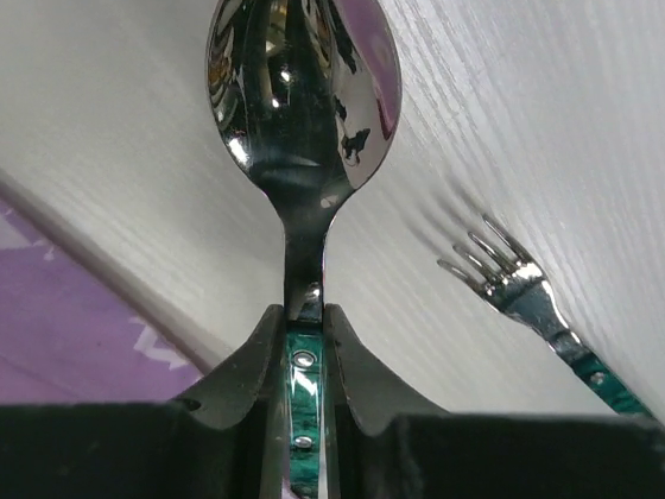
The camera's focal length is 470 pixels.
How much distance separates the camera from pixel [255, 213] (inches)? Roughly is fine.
The depth is 6 inches.
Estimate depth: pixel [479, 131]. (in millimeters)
About 144 millimeters from the camera.
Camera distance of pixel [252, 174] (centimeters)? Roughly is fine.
Somewhere near 12 centimeters.
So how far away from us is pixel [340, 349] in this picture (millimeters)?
Roughly 104 millimeters from the viewpoint.
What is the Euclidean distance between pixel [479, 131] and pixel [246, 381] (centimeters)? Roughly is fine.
~10 centimeters
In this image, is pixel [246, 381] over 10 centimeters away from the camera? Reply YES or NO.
NO.
